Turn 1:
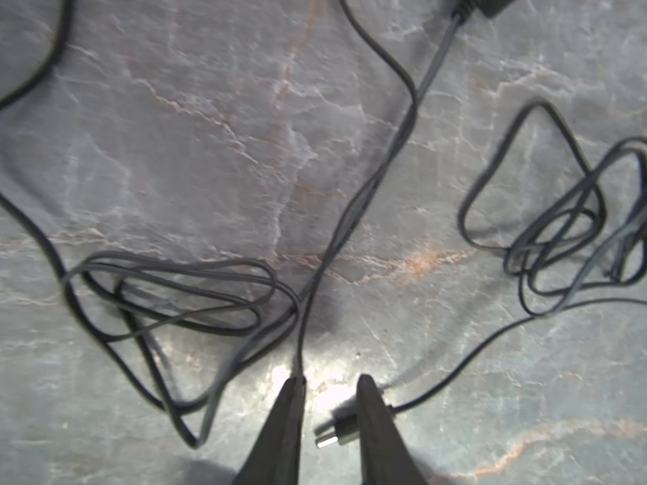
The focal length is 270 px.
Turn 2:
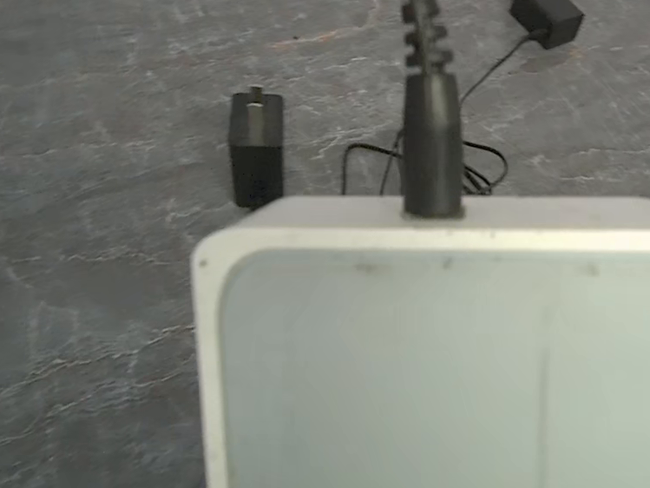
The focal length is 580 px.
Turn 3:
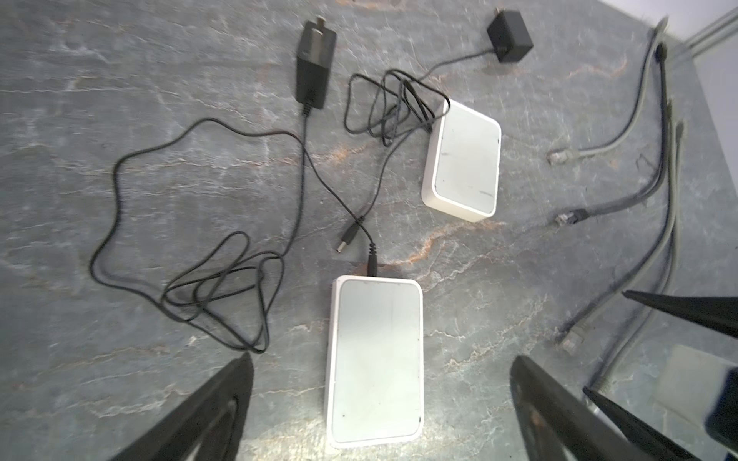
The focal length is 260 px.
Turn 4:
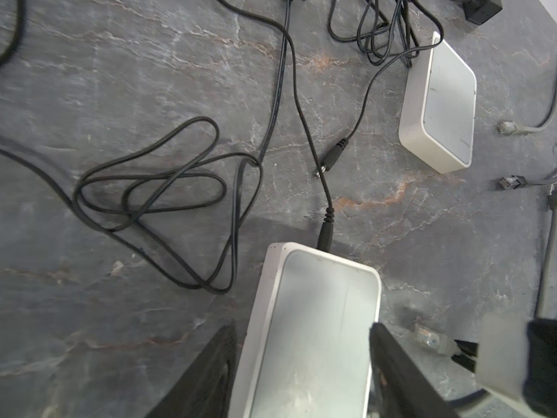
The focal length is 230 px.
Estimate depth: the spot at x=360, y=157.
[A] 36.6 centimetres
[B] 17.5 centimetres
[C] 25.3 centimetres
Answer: [B] 17.5 centimetres
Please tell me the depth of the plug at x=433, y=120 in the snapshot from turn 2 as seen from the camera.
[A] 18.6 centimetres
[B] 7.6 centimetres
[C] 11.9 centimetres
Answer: [B] 7.6 centimetres
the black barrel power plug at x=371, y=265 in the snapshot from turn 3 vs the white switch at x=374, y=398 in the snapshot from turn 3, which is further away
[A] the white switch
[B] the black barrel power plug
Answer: [B] the black barrel power plug
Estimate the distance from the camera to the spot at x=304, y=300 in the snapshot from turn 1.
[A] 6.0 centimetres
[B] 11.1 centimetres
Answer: [B] 11.1 centimetres
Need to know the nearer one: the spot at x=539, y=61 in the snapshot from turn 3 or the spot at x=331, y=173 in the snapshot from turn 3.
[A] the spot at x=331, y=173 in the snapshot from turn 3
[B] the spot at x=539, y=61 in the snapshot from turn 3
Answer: [A] the spot at x=331, y=173 in the snapshot from turn 3
